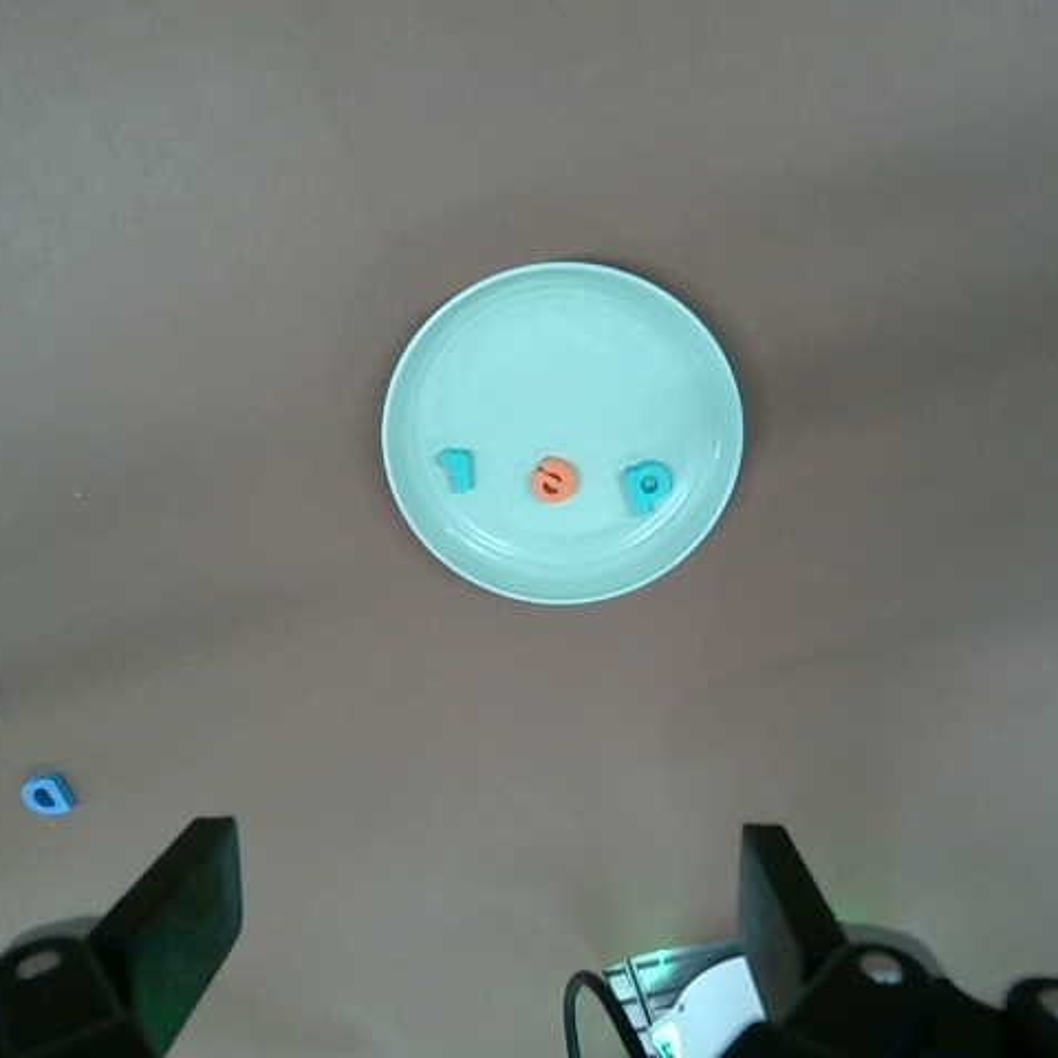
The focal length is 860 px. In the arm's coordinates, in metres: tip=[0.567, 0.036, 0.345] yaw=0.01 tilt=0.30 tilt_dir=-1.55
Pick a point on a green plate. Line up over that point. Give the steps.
Green plate: at (549, 351)
Spot straight below the gripper: (526, 392)
Error right in the image ≈ 0.014 m
Error up in the image ≈ 0.024 m
Image right, in the arm's axes = (cos(yaw), sin(yaw)) = (cos(0.01), sin(0.01)) = (1.000, 0.010)
Image up, in the arm's axes = (-sin(yaw), cos(yaw)) = (-0.010, 1.000)
Move = error right × image right + error up × image up = 0.014 × (1.000, 0.010) + 0.024 × (-0.010, 1.000) = (0.014, 0.024) m
Goal = tip + move = (0.567, 0.036) + (0.014, 0.024) = (0.581, 0.060) m
Length of the move = √(0.014² + 0.024²) = 0.028 m
Lined up before the move (within 0.02 m)? 0.028 ≥ 0.02, so no
